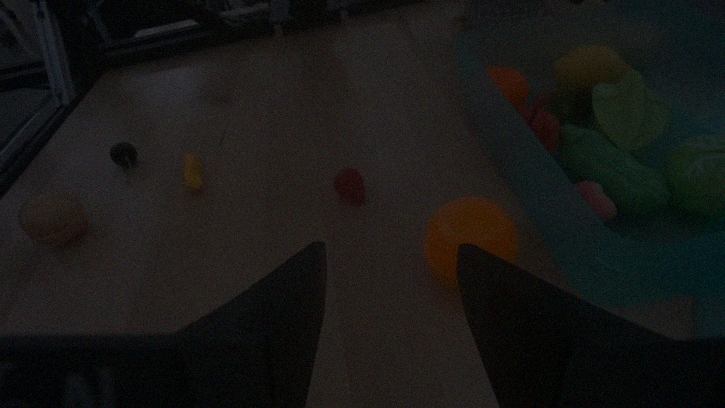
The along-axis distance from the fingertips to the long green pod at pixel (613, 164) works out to 14 cm.
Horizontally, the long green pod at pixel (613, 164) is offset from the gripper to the right.
